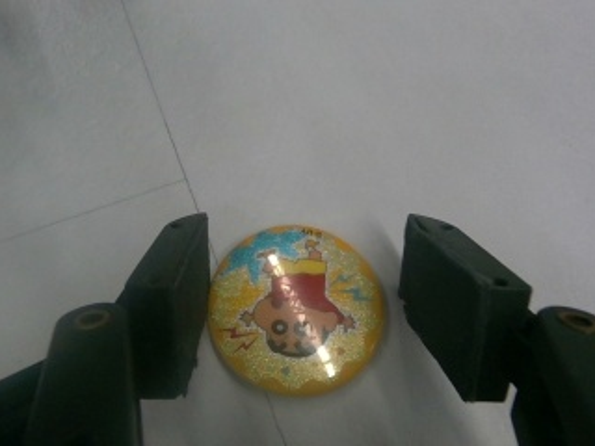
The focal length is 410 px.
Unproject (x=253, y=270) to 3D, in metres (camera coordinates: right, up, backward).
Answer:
(-0.011, -0.012, -0.102)

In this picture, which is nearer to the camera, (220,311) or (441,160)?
(220,311)

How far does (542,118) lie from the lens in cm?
13.8

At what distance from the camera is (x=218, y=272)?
10.3 centimetres

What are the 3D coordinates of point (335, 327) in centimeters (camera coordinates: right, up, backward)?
(0.9, -2.5, -9.6)

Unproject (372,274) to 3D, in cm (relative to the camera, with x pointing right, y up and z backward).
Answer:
(1.9, -1.3, -10.6)

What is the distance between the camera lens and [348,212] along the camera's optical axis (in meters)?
0.118

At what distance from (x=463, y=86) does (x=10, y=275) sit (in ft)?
0.500

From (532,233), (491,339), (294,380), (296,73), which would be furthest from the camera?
(296,73)

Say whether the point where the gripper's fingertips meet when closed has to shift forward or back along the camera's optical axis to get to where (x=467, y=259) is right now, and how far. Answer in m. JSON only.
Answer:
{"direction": "back", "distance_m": 0.039}

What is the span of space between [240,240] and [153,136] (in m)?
0.046

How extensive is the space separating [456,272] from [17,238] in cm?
11.2

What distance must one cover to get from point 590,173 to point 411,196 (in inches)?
2.24

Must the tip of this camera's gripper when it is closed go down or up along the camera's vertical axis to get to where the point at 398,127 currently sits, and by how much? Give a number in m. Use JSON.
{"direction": "up", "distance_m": 0.037}

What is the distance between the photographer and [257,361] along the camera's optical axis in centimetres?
9.2

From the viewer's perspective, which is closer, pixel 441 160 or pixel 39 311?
pixel 39 311

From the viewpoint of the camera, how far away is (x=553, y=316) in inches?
2.55

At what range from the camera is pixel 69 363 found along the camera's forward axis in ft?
0.171

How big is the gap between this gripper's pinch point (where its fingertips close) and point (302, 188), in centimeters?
1.8

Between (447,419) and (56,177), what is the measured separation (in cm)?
12.4

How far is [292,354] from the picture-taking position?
93 millimetres

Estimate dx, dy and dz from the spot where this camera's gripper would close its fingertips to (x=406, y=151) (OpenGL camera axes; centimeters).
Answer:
(3.2, 2.9, -1.6)

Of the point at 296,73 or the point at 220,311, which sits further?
the point at 296,73

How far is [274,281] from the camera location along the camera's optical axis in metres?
0.101

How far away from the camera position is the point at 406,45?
0.149 metres

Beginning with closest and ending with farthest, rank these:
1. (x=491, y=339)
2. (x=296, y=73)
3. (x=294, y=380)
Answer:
(x=491, y=339) < (x=294, y=380) < (x=296, y=73)

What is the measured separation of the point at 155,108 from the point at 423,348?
0.108 metres
